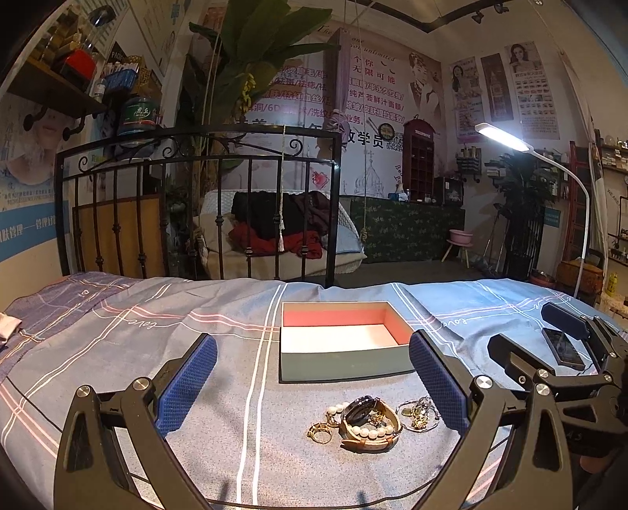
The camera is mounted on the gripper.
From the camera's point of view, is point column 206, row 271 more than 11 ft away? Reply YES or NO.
NO
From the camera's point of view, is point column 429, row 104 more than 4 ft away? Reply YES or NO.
YES
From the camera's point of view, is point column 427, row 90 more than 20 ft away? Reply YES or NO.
NO
